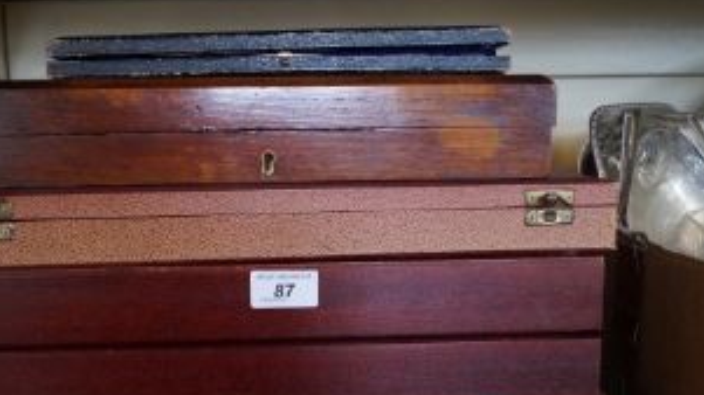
Prompt: Could you tell me how long the small auction sticker at (284, 288) is in the real world? (Unit: centimeters) Leave out the unit.
Response: 4.0

